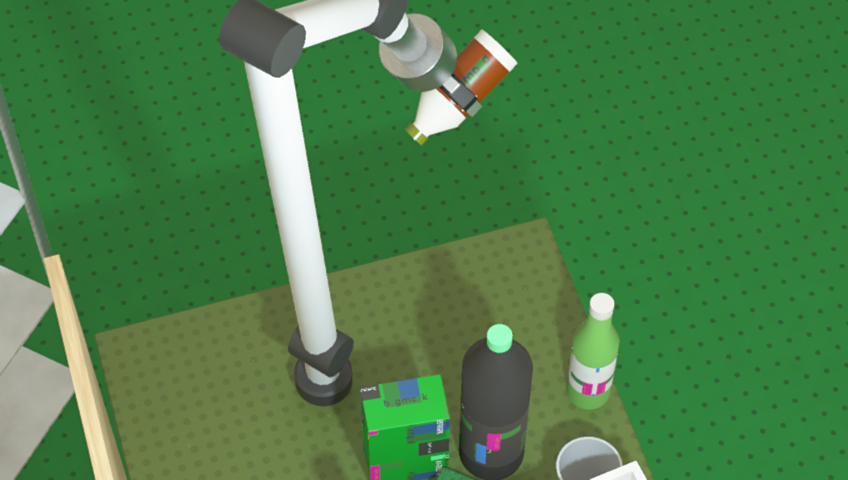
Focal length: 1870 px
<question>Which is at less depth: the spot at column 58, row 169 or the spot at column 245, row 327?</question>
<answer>spot at column 245, row 327</answer>
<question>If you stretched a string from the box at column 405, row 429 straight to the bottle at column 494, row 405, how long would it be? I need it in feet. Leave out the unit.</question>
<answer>0.4</answer>
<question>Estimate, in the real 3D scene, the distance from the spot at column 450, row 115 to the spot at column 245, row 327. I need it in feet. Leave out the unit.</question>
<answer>1.5</answer>
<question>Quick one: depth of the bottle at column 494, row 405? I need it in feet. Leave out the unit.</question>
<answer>7.6</answer>
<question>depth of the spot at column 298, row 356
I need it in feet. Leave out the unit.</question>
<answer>8.1</answer>
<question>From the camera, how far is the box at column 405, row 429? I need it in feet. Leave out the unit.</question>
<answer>7.7</answer>
